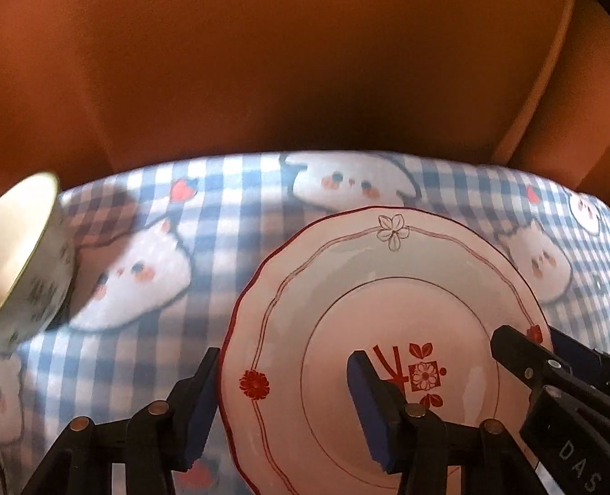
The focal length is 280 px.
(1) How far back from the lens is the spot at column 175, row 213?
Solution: I'd say 19.0 cm.
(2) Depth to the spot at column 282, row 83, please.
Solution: 17.7 cm.
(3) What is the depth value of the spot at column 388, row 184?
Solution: Depth: 21.4 cm.
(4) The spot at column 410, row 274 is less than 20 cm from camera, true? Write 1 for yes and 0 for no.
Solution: 1
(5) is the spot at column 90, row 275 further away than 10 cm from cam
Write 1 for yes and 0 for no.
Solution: 1
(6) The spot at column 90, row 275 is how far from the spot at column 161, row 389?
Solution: Somewhere around 10.2 cm.
